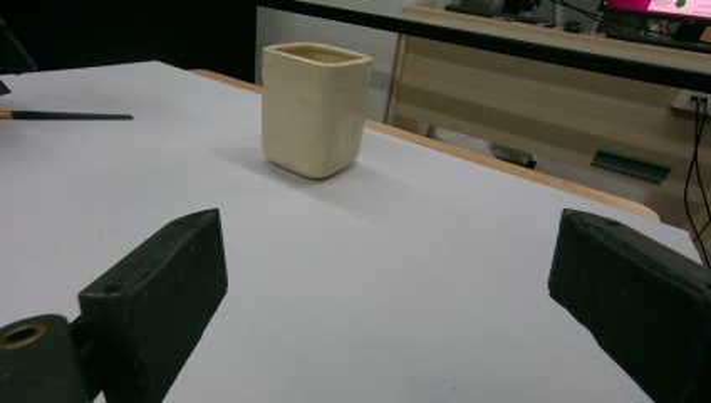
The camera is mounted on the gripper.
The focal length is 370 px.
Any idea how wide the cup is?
Approx. 96 millimetres.
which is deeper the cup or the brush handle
The brush handle.
